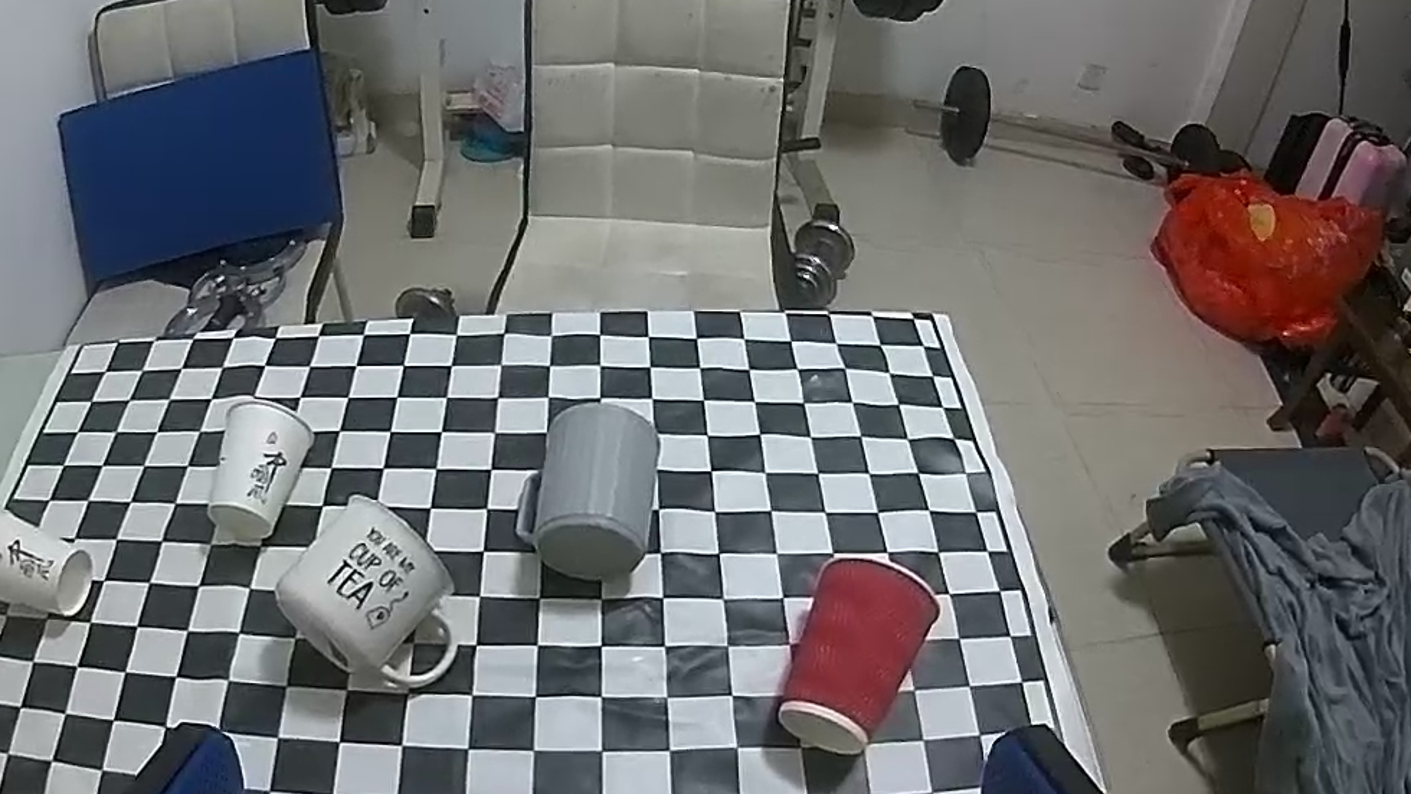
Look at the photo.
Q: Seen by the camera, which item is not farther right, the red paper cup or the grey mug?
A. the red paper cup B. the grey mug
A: B
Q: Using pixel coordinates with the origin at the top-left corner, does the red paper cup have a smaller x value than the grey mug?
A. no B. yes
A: A
